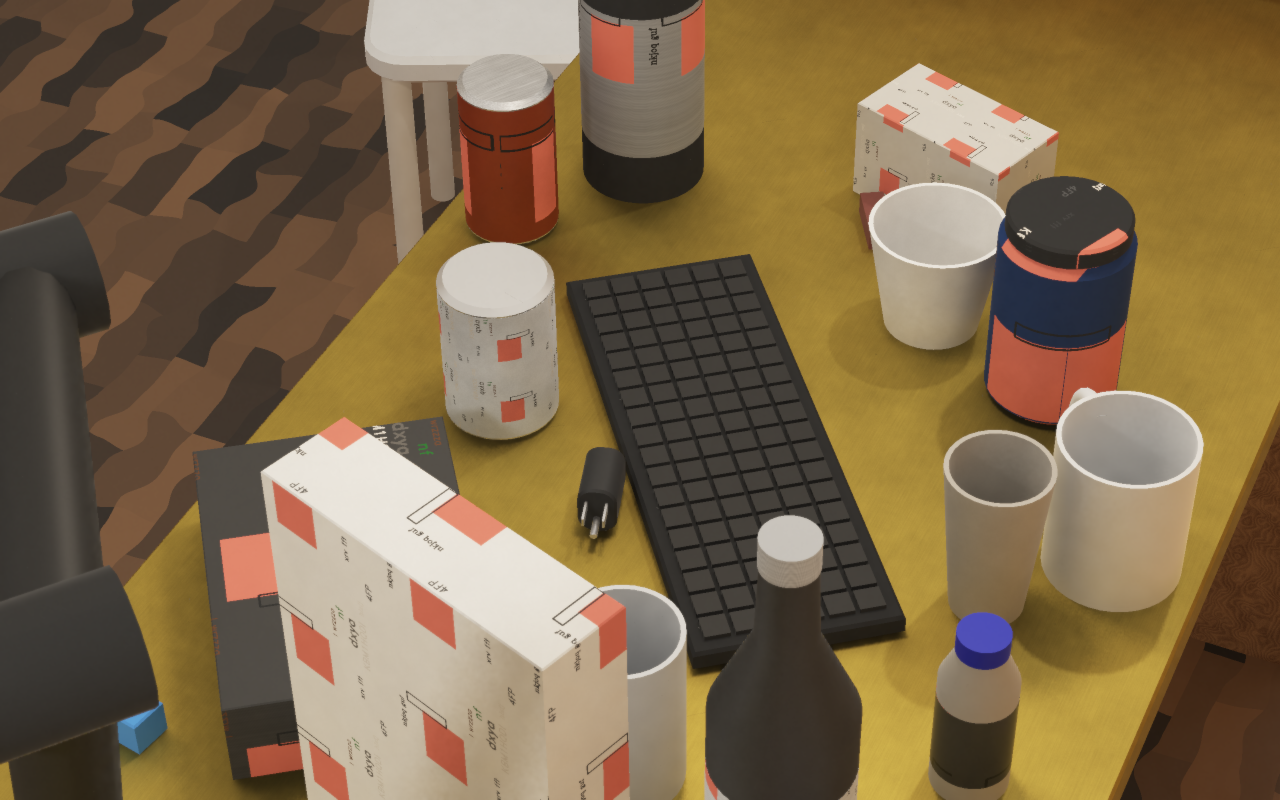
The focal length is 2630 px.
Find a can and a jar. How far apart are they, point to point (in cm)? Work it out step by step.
Can: pixel (498, 340), depth ≈ 163.7 cm
Jar: pixel (1059, 295), depth ≈ 162.5 cm
Difference in the image plane ≈ 34.8 cm
Depth difference = 163.7 − 162.5 = 1.2 cm
Total distance = √(difference in the image plane² + depth difference²) = √(34.8² + 1.2²) = 34.8 cm
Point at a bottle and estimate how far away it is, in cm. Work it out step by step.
Position in the image: (975, 712)
Edges: (935, 703), (1017, 711)
Span in pixels = √((1017 − 935)² + (711 − 703)²) = 82 px
Physical span ≈ 4.4 cm
Distance = focal length × physical span ÷ span in pixels = 2630 × 4.4 ÷ 82 = 141.1 cm
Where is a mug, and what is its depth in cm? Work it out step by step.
Position in the image: (1114, 522)
Edges: (1107, 610), (1136, 392)
Span in pixels = √((1136 − 1107)² + (610 − 392)²) = 220 px
Physical span ≈ 13.1 cm
Distance = focal length × physical span ÷ span in pixels = 2630 × 13.1 ÷ 220 = 156.6 cm
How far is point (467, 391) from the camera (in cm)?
167.2
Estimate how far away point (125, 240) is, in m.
3.033
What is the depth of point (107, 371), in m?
2.860
